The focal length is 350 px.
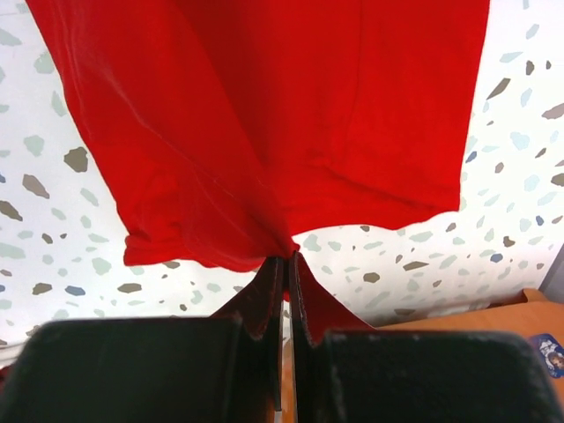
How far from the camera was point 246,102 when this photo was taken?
0.724 ft

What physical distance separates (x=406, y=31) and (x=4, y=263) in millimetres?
340

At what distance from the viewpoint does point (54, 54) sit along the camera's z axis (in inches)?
7.39

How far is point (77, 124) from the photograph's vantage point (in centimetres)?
21.0

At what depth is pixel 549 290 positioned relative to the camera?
40.1 cm

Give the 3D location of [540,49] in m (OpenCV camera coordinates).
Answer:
(0.170, -0.113, 0.232)

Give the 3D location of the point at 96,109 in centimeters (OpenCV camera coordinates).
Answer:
(-11.1, -6.2, 19.9)

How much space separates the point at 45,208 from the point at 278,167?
172 mm

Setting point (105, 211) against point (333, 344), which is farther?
point (105, 211)

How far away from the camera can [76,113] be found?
204 mm

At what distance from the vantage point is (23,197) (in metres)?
0.24

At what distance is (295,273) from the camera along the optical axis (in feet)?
0.37

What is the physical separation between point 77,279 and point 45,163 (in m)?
0.11

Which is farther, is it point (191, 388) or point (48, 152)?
point (48, 152)

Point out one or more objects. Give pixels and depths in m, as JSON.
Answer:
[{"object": "cloth", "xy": [264, 115], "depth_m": 0.227}]

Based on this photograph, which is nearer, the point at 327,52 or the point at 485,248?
the point at 327,52

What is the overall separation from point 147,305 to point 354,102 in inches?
10.13

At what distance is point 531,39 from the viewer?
0.745 feet
